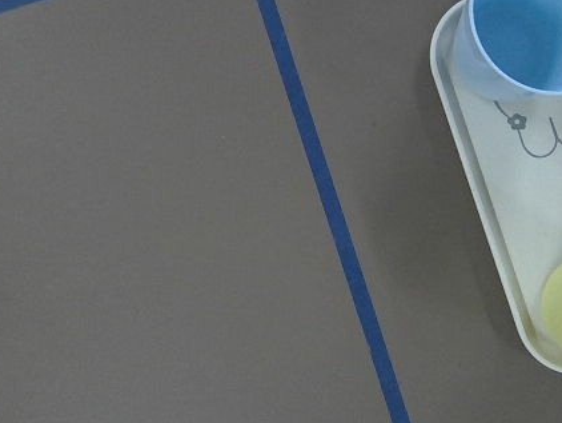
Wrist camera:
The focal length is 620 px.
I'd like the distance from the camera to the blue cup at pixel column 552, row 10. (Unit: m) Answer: 0.325 metres
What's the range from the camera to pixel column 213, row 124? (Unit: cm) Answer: 35.9 centimetres
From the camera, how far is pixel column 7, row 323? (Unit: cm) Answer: 36.7 centimetres
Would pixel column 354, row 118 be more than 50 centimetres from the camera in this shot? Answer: no
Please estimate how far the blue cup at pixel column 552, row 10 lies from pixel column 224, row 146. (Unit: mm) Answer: 196 millimetres
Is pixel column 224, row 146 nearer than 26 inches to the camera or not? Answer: yes
